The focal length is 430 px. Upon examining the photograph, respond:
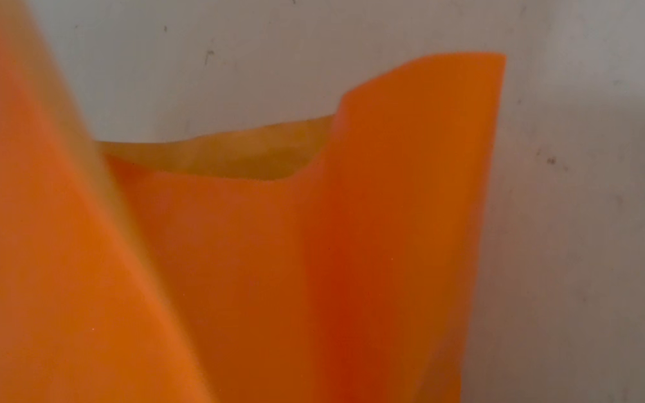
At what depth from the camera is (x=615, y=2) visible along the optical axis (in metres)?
0.090

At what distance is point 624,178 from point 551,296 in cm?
3.0

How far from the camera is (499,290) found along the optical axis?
10.2 cm

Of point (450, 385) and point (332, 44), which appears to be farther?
point (332, 44)

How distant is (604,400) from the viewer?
86 mm

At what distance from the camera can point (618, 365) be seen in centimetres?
8.4

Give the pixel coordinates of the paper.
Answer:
[20, 288]

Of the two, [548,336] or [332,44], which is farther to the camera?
[332,44]

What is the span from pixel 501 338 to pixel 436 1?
3.38 inches

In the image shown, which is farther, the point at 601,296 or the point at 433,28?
the point at 433,28

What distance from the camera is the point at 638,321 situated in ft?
0.270

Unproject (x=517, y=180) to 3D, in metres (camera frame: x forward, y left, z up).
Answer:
(0.101, -0.049, 0.005)

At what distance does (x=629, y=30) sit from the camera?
0.288 feet

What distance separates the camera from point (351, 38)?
0.439ft

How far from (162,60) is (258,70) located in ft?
0.159

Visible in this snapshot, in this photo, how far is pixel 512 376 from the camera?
99 mm

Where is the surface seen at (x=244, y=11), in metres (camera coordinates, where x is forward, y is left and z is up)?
(0.162, 0.024, 0.060)

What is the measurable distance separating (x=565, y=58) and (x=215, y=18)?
0.122 m
